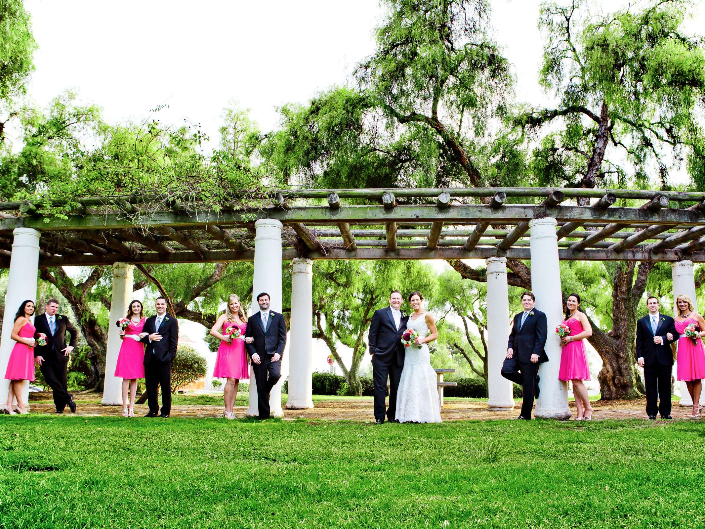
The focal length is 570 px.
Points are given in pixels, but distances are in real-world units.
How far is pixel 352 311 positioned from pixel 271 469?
1865 cm

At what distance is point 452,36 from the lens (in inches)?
529

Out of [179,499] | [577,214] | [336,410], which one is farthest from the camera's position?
[336,410]

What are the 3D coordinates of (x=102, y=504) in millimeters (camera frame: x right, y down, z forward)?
(-1396, 1340, 3190)

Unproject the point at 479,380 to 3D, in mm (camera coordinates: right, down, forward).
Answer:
(5374, 4877, 23854)

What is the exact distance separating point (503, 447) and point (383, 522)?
2542 mm

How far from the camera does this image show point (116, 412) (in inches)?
388

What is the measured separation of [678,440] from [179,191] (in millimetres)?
7418

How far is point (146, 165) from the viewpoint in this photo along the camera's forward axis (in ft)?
31.8

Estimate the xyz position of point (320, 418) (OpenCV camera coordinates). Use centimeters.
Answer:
(-49, 238, 876)

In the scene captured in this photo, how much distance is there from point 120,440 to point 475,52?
11419 mm

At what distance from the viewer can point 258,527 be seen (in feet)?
9.31

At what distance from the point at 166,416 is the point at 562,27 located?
12.4 m

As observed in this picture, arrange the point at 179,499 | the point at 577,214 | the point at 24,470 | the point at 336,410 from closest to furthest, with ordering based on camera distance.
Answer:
the point at 179,499 → the point at 24,470 → the point at 577,214 → the point at 336,410

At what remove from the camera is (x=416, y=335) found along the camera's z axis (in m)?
7.55

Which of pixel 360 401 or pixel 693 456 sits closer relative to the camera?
pixel 693 456

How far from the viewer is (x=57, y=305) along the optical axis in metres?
8.88

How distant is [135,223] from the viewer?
30.8 feet

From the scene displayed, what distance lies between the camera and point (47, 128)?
1161 centimetres

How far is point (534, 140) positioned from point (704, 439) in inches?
367

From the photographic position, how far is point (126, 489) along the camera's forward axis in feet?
11.5

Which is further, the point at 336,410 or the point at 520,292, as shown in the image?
the point at 520,292

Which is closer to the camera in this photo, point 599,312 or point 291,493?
point 291,493
